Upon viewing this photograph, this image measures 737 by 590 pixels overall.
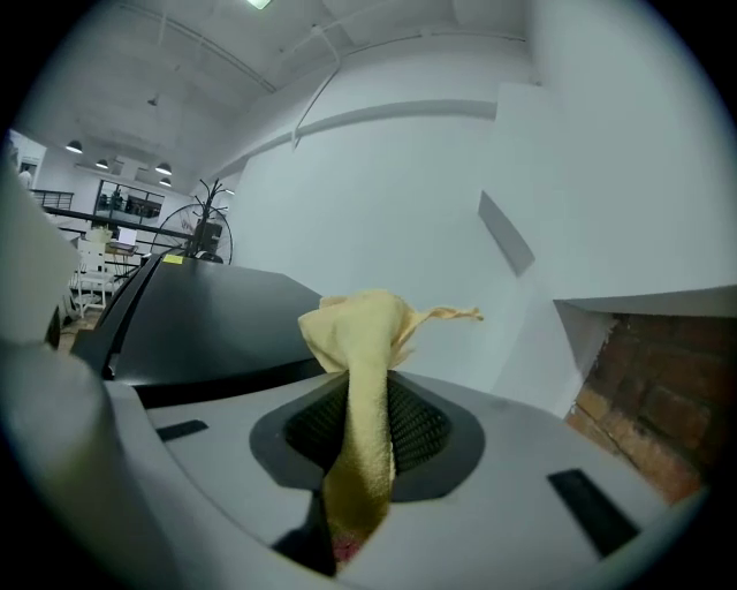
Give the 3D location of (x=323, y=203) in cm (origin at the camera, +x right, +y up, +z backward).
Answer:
(-23.7, 44.2, -81.1)

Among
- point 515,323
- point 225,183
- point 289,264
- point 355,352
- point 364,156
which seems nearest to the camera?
point 355,352

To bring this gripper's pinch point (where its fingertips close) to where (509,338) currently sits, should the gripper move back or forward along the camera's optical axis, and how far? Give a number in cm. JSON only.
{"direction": "forward", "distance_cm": 28.5}

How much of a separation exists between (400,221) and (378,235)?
0.327ft

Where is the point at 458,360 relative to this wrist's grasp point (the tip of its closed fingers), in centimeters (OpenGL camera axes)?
(28.4, -16.4, -38.0)

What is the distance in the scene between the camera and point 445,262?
54.3cm

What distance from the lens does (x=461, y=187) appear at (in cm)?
52.6

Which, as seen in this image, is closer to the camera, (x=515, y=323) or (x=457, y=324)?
(x=515, y=323)

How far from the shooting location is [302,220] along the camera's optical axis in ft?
2.857

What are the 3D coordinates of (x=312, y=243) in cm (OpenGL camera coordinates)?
(-28.3, 23.1, -82.0)

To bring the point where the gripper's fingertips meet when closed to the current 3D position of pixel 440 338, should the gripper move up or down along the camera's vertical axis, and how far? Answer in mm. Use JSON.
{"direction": "down", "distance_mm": 100}

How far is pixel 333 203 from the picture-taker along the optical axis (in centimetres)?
78.0

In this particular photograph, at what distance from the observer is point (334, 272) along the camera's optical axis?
0.744 meters

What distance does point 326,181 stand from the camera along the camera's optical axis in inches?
32.15

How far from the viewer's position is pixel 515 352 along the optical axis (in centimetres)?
31.9

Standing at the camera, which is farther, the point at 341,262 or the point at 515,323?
the point at 341,262

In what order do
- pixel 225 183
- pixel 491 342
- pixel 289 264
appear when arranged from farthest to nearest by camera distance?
pixel 225 183, pixel 289 264, pixel 491 342

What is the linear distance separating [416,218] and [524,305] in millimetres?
447

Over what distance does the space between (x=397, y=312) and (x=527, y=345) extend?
15.86 inches

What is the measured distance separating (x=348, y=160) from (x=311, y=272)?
23.72 inches

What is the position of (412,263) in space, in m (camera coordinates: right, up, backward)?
(0.150, 0.095, -0.592)

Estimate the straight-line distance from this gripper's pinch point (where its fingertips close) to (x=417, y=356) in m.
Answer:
0.502

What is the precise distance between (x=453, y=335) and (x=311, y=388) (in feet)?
1.721

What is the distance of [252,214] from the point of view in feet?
3.837

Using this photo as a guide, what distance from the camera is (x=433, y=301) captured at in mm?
547

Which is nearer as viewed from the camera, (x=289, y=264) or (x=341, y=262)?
(x=341, y=262)

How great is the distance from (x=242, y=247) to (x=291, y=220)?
0.642 meters
